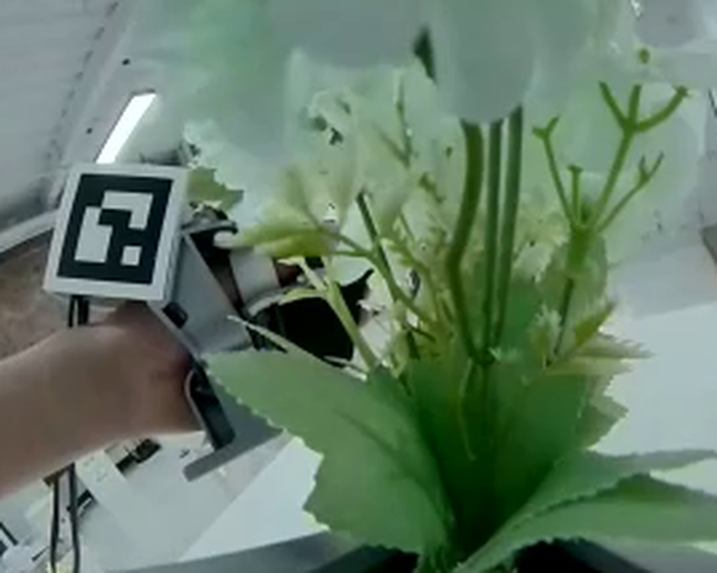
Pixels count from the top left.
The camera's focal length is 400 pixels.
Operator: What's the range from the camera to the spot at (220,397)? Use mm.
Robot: 201 millimetres.
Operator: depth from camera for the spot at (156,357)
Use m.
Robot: 0.200 metres.
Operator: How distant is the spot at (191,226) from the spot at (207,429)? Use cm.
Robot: 9.8 centimetres.
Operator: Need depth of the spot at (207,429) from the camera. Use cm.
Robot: 20.4 centimetres.
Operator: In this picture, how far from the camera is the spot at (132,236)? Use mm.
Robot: 186 millimetres.
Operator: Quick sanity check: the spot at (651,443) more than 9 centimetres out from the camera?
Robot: Yep.
